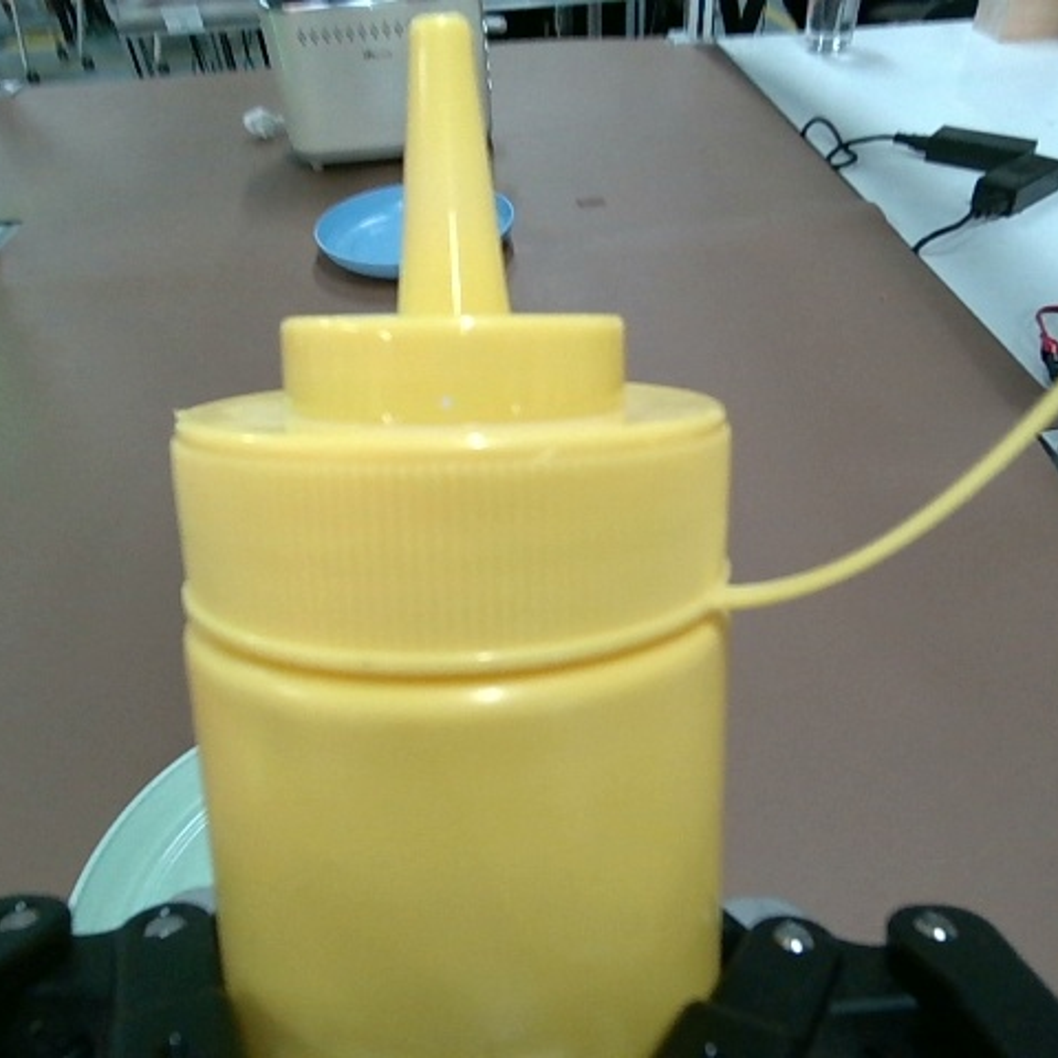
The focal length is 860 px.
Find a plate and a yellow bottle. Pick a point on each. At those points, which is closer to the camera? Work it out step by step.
Plate: pixel (360, 232), depth ≈ 87.5 cm
Yellow bottle: pixel (452, 541), depth ≈ 6.6 cm
Comparison: 6.6 < 87.5
Closer to the camera: yellow bottle
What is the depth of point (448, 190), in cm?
8.1
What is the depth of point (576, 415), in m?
0.073
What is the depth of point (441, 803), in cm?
6.9
